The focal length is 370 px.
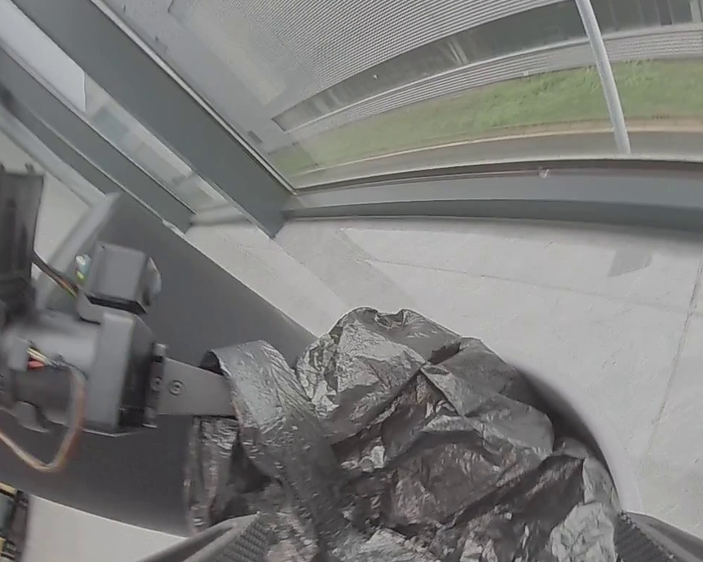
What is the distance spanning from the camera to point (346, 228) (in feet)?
3.13

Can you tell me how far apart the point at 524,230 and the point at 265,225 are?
2.835ft

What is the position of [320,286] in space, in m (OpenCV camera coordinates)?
(-0.072, 0.012, 0.877)

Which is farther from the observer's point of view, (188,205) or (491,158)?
(188,205)

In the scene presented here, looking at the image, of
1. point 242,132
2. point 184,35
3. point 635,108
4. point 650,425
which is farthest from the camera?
point 242,132

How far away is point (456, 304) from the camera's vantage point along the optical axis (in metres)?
0.57

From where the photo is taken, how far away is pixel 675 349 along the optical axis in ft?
1.01

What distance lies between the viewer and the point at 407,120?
2.237ft

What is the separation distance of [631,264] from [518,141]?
0.28m

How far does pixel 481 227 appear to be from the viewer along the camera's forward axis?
63.0 cm

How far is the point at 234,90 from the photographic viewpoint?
932mm

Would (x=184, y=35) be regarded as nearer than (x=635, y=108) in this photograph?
No

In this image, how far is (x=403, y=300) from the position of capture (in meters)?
0.66

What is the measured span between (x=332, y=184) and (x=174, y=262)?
28.69 inches

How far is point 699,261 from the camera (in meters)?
0.34

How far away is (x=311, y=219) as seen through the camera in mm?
1134

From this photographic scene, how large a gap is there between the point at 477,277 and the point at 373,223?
1.197 ft

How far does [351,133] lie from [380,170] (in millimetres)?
110

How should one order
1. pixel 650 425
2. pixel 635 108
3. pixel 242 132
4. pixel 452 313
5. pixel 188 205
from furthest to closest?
pixel 188 205 > pixel 242 132 > pixel 452 313 > pixel 635 108 > pixel 650 425

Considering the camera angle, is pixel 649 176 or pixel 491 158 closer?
pixel 649 176

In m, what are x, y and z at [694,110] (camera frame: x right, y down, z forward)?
(0.395, -0.226, 0.316)

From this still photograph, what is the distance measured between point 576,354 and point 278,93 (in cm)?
81.6

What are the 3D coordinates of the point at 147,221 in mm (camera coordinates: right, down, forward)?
(-201, -61, 357)
